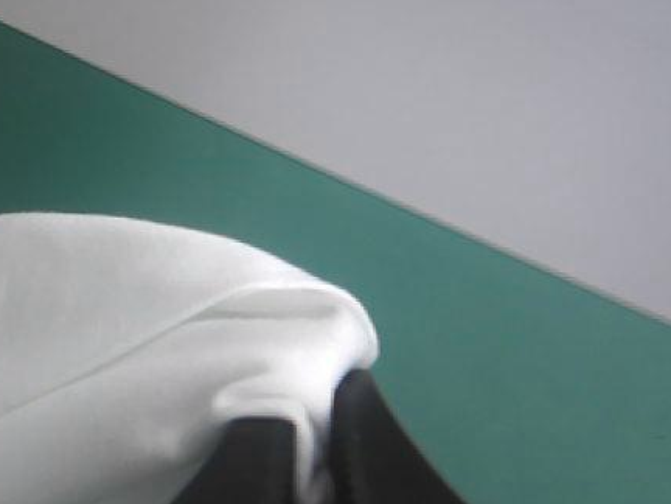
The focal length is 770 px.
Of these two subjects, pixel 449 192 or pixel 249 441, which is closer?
pixel 249 441

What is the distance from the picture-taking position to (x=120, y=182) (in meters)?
0.556

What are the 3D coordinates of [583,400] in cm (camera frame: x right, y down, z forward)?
(18.0, 10.8, 57.6)

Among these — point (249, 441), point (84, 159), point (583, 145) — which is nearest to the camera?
point (249, 441)

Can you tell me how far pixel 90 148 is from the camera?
0.564 metres

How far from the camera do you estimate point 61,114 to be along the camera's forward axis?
57.3cm

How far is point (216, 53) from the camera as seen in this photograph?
0.657 meters

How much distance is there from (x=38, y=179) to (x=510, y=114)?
0.433 metres

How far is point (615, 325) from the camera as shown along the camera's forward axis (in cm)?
62.8

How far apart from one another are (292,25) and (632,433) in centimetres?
44.4

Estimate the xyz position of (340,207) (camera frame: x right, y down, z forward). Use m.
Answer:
(0.004, -0.035, 0.609)

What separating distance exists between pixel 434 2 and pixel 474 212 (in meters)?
0.263

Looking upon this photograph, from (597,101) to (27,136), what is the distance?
546 millimetres

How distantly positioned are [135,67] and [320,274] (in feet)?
0.768

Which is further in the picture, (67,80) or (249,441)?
(67,80)

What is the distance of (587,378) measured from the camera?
23.16 inches

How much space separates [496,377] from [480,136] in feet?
0.793

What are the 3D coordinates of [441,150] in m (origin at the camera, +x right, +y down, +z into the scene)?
(0.094, -0.090, 0.679)

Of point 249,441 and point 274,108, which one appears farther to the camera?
point 274,108

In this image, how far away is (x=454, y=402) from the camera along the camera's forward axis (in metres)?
0.540

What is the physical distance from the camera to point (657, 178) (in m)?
0.751

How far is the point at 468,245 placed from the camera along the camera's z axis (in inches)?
24.58

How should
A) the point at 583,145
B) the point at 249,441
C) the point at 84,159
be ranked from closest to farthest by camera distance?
the point at 249,441 < the point at 84,159 < the point at 583,145
